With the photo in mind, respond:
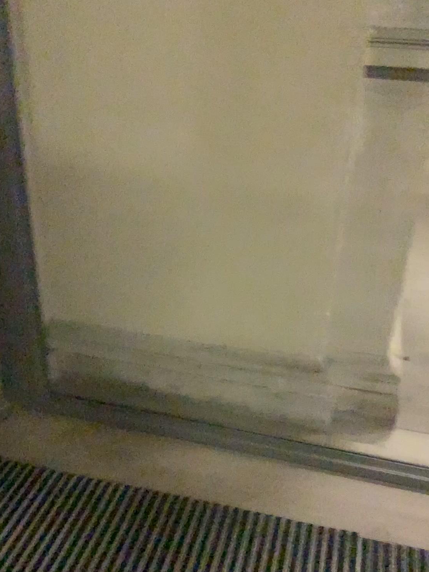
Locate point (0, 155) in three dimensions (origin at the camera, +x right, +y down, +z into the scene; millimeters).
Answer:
(-637, -388, 1852)

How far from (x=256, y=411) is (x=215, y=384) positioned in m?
0.18

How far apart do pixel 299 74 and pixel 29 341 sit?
1291 millimetres

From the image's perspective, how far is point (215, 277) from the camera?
7.09ft

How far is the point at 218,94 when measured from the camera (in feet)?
6.18

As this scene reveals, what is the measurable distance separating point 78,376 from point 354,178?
1.28 meters

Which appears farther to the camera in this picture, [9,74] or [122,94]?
[122,94]

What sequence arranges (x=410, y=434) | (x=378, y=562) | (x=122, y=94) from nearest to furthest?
(x=378, y=562)
(x=122, y=94)
(x=410, y=434)

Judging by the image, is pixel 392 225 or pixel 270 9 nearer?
pixel 270 9

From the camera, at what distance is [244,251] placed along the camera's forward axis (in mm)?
2088

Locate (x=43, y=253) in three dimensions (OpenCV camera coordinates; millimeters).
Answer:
(-633, -118, 2296)

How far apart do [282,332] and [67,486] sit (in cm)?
88

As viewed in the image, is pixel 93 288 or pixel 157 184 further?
pixel 93 288

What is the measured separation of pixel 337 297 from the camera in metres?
2.15

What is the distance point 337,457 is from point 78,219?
1224mm

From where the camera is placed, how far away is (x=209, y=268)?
2.15 m

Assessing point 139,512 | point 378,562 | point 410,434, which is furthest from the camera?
point 410,434

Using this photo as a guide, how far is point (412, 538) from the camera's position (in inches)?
70.0

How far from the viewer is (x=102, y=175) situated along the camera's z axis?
211 centimetres

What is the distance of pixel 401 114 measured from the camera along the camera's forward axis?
1850 millimetres

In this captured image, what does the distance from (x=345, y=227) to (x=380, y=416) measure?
2.40 feet

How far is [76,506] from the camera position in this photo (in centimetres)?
185

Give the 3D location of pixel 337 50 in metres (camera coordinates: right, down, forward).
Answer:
(0.35, -0.66, 1.76)
